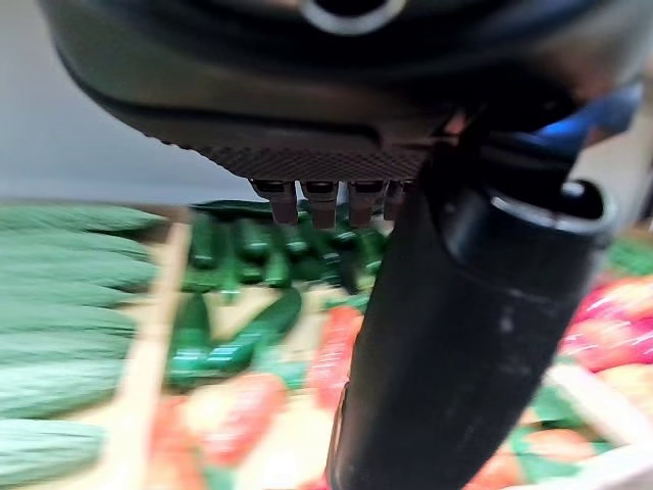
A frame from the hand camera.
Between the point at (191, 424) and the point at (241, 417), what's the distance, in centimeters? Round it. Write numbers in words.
Four centimetres.
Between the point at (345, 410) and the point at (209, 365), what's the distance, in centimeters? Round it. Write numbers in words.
Twenty-five centimetres.
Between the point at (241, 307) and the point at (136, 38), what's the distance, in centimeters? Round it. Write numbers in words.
Thirty-five centimetres.
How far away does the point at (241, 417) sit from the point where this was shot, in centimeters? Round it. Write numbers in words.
Twenty-five centimetres.
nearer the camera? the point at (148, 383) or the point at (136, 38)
The point at (136, 38).
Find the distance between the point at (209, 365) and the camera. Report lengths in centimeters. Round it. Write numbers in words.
Twenty-eight centimetres.
